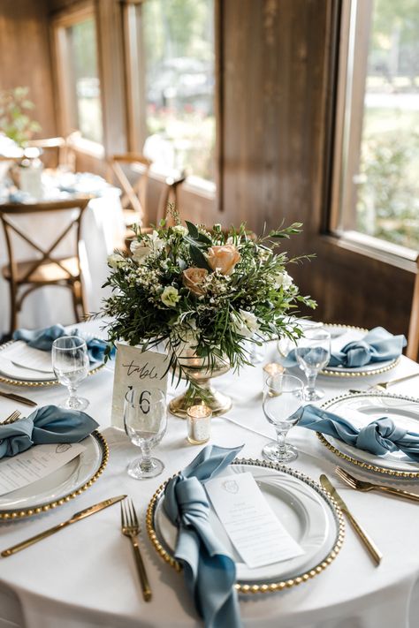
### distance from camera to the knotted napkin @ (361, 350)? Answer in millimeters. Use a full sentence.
Along the camera's viewing axis, the knotted napkin @ (361, 350) is 2122 mm out.

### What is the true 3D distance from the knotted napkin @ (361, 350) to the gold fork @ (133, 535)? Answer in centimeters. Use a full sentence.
The direct distance between the knotted napkin @ (361, 350) and the gold fork @ (133, 535) works out to 79.8 cm.

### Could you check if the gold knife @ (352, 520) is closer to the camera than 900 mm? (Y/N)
N

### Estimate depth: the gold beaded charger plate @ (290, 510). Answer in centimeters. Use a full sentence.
In this image, the depth of the gold beaded charger plate @ (290, 510) is roughly 159.6 cm.

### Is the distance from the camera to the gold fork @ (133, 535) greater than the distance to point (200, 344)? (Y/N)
N

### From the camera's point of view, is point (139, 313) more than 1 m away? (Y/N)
Y

